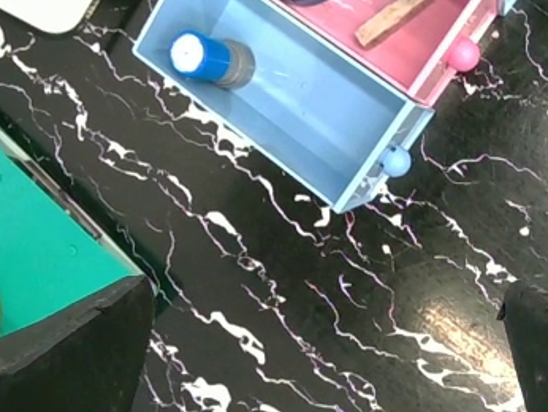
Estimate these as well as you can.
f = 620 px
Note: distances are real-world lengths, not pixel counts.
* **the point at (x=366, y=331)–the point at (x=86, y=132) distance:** 0.262 m
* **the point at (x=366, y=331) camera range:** 0.419 m
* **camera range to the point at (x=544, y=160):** 0.373 m
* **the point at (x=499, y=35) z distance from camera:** 0.379 m
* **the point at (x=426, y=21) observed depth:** 0.390 m
